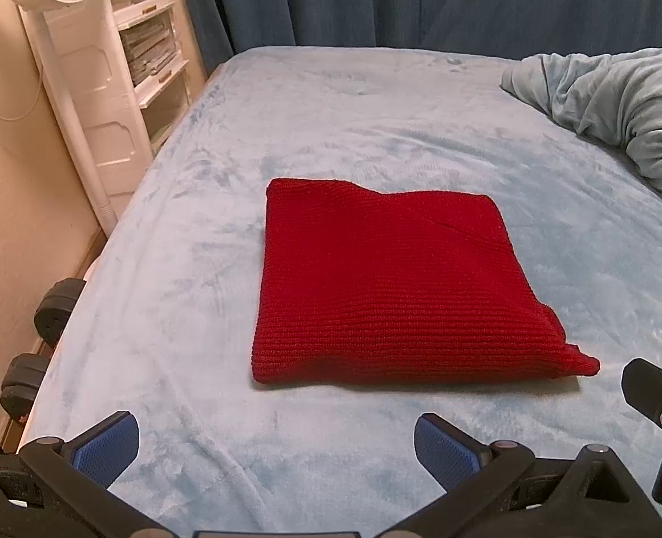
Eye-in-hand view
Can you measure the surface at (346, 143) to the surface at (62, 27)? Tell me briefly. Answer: ~28.7 inches
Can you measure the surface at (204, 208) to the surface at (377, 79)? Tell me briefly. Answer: ~26.9 inches
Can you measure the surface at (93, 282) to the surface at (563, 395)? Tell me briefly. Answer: ~22.2 inches
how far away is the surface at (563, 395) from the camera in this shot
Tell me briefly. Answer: That's 14.4 inches.
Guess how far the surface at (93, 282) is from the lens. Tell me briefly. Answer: Depth: 19.1 inches.
